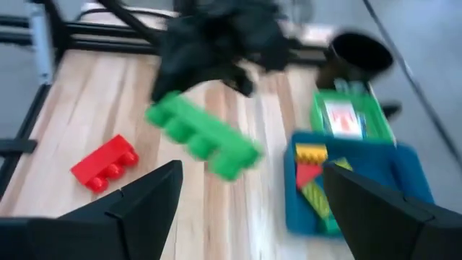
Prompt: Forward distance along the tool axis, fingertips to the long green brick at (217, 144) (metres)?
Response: 0.081m forward.

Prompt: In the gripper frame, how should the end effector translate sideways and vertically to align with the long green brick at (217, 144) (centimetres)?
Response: You'd move 2.2cm to the left and 2.2cm down.

